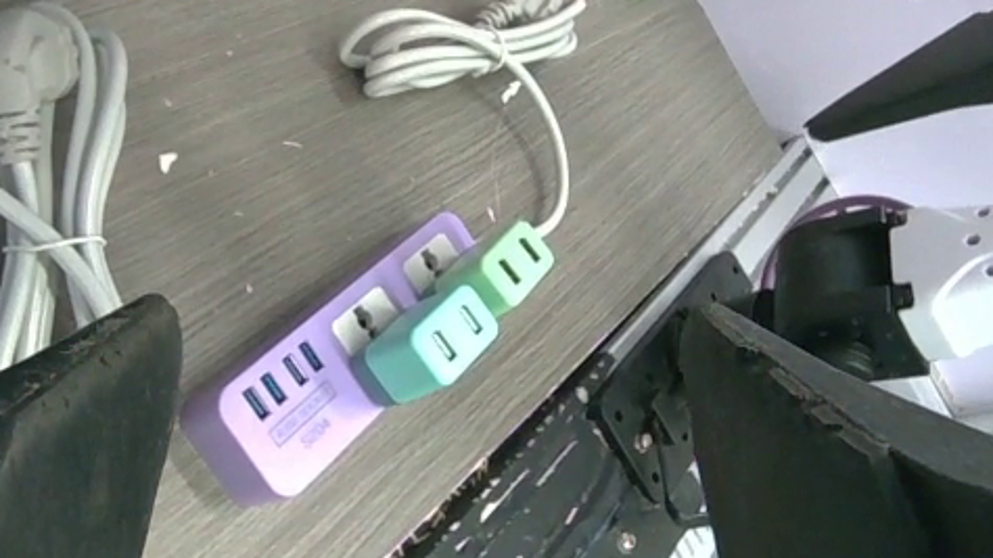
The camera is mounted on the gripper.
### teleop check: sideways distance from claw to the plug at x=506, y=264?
2.9 cm right

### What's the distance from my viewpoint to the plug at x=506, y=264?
37.8 cm

